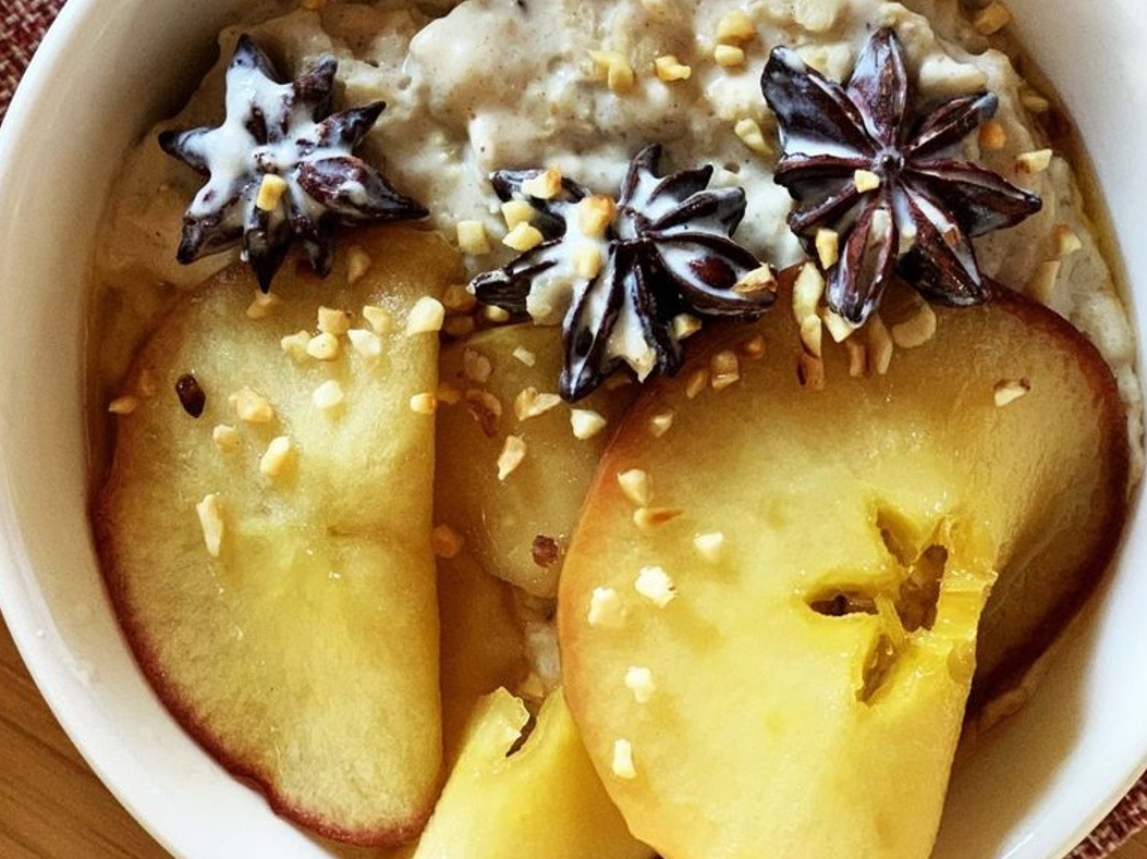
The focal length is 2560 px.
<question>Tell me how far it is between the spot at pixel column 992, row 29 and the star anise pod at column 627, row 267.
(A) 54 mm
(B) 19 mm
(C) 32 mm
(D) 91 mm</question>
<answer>(A) 54 mm</answer>
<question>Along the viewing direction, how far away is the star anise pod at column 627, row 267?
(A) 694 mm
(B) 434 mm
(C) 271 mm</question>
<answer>(C) 271 mm</answer>
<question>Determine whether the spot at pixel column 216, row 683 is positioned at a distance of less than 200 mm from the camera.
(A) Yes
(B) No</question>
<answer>(B) No</answer>
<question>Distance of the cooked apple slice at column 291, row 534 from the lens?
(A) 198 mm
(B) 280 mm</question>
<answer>(B) 280 mm</answer>
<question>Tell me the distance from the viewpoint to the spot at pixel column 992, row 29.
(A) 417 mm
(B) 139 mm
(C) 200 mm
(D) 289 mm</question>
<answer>(D) 289 mm</answer>
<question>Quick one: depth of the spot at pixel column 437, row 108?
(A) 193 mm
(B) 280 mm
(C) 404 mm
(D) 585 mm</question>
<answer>(B) 280 mm</answer>
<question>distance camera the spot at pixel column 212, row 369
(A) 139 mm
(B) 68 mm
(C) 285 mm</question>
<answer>(C) 285 mm</answer>
